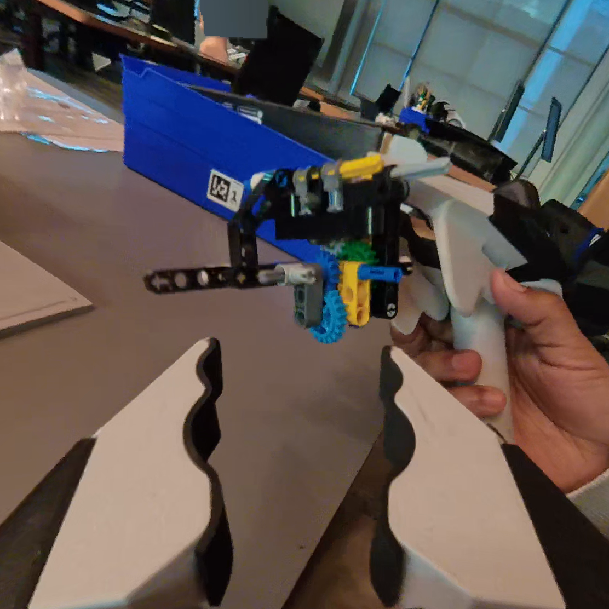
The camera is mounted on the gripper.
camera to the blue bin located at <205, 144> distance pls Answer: 48.8 cm
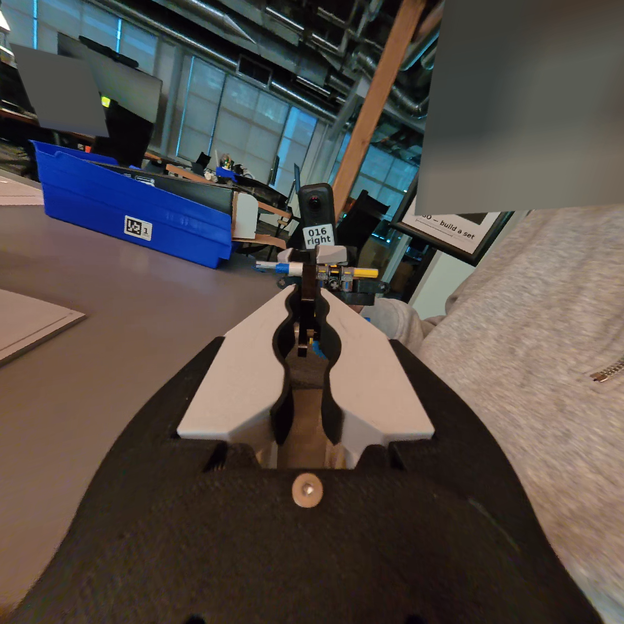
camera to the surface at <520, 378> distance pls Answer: 20.0 cm
